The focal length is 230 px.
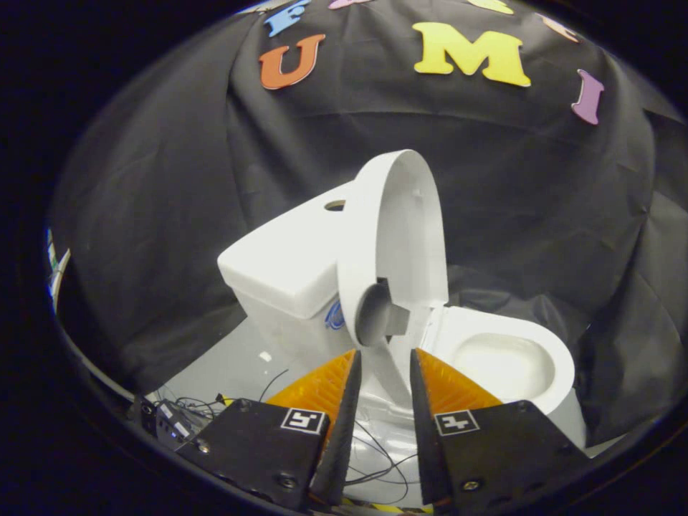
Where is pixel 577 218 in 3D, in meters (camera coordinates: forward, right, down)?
(0.575, 0.958, -0.208)

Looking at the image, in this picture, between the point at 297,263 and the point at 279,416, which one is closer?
the point at 279,416

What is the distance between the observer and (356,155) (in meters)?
0.814

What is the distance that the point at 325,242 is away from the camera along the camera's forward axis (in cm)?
22.5

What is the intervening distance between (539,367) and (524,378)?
0.055 metres

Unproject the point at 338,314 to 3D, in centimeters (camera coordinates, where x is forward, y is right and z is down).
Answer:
(22.2, -0.7, 6.3)

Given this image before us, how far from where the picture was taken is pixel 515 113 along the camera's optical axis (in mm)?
460

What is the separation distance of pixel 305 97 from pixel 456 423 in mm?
1042

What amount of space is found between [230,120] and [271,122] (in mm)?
243

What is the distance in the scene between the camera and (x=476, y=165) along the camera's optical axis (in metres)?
0.681

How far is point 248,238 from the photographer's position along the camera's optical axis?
0.790ft

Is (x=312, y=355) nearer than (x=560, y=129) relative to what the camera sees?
Yes

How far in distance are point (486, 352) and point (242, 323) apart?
102.3cm

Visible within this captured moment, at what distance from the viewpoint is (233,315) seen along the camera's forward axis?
1.029 metres

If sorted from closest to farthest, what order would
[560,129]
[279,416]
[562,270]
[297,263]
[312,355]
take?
1. [279,416]
2. [297,263]
3. [312,355]
4. [560,129]
5. [562,270]

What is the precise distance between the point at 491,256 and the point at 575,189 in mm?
556

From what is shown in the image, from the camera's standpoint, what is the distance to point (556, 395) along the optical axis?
0.736 ft

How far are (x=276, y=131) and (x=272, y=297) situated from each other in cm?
92.3

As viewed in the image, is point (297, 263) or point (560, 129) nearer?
point (297, 263)

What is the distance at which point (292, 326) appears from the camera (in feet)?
0.692

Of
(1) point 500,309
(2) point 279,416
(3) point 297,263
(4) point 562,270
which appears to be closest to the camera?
(2) point 279,416

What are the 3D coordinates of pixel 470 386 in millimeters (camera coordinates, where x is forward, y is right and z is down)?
(84, 59, 75)

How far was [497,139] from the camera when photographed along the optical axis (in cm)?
57.3
